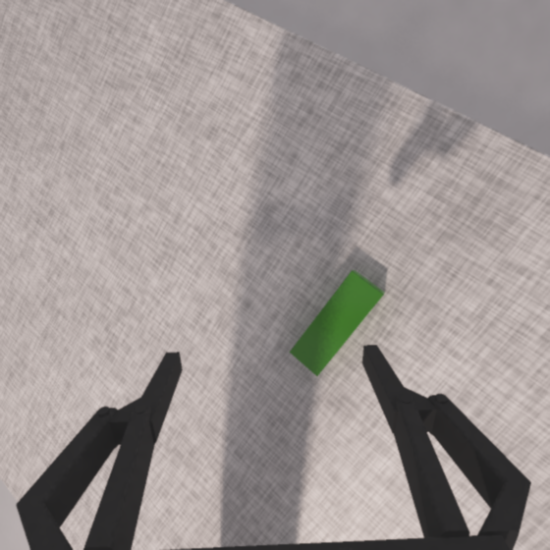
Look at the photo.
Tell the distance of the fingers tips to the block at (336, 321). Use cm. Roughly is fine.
11

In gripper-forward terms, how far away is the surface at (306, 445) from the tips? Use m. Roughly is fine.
0.07

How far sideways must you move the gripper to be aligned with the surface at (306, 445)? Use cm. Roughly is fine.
right by 3

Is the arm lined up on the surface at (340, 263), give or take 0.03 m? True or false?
false

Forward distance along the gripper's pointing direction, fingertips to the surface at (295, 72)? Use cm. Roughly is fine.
19

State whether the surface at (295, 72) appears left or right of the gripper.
right

